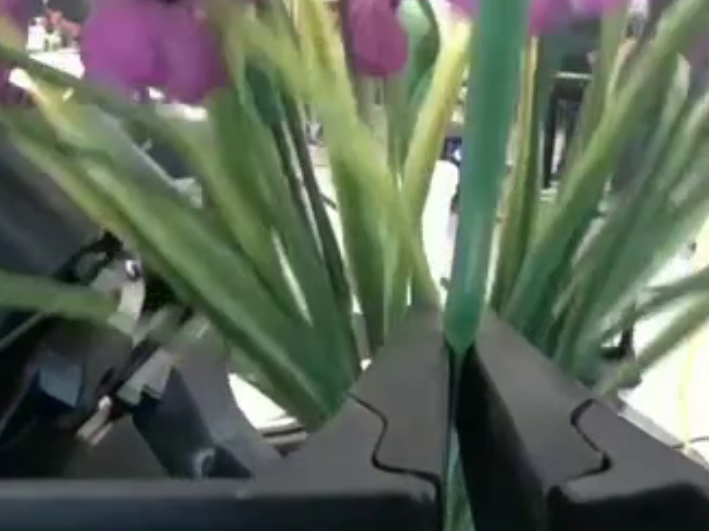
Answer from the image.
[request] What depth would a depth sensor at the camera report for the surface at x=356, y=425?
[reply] Approximately 6.9 centimetres
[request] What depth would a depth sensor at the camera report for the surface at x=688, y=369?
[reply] Approximately 272.7 centimetres
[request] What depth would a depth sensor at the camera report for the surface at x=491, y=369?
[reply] Approximately 8.1 centimetres
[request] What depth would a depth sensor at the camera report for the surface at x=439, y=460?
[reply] Approximately 6.4 centimetres
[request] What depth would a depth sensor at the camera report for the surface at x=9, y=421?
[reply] Approximately 17.7 centimetres
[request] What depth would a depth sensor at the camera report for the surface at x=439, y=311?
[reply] Approximately 10.3 centimetres
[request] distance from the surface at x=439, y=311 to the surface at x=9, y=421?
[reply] Approximately 12.5 centimetres
